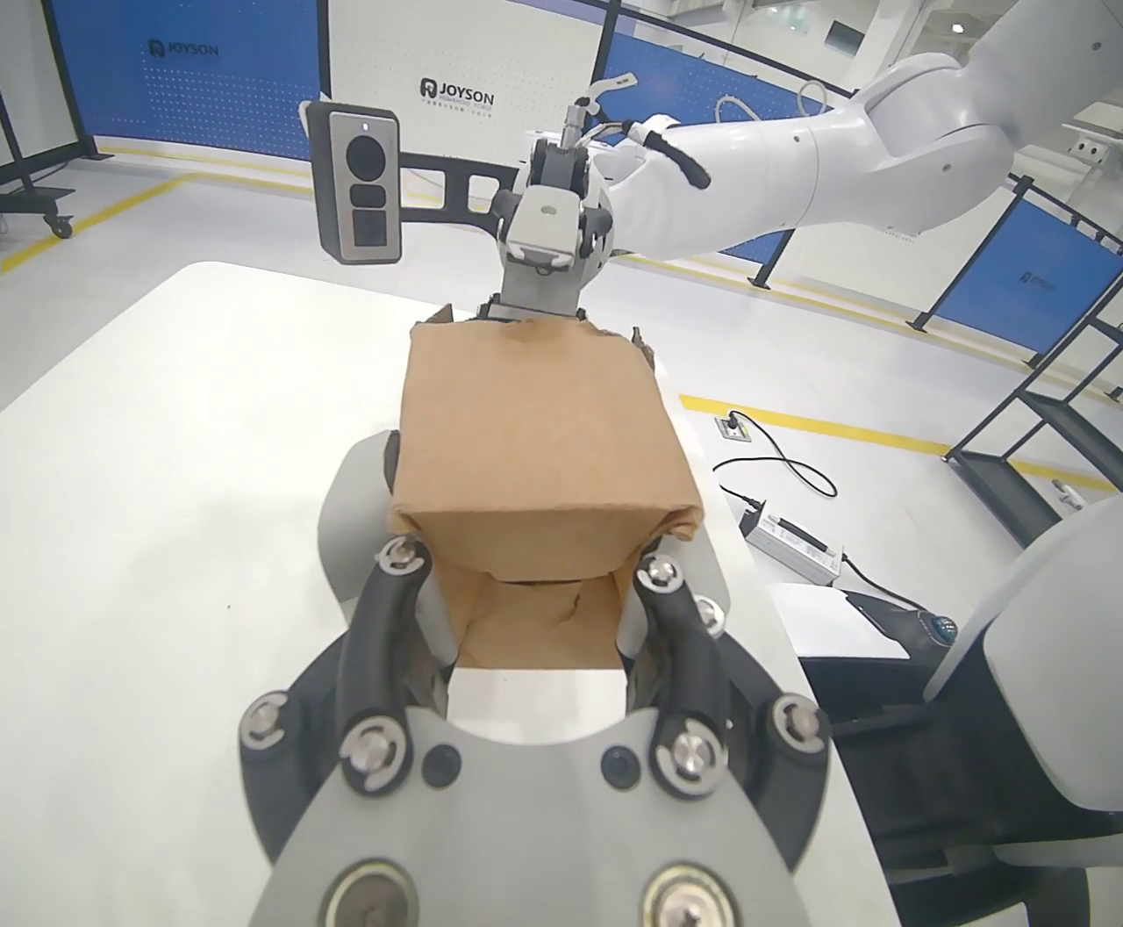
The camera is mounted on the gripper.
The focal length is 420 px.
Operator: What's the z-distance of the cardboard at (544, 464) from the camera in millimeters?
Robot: 96
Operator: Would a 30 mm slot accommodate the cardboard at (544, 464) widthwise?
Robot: No
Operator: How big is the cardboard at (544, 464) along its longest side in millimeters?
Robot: 108
